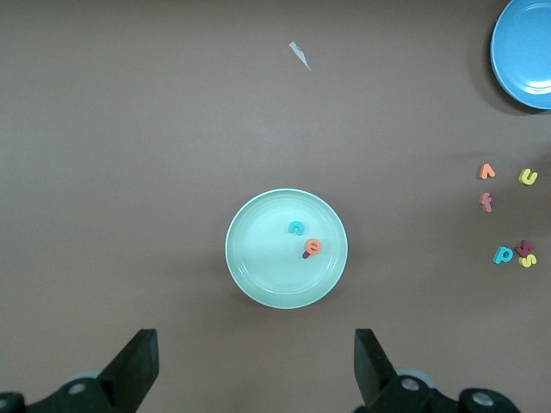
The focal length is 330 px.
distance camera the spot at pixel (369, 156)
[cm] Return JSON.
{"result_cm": 55.4}
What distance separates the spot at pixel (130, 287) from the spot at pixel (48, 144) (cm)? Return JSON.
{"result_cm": 27.3}
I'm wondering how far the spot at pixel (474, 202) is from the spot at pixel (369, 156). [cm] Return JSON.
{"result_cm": 19.8}
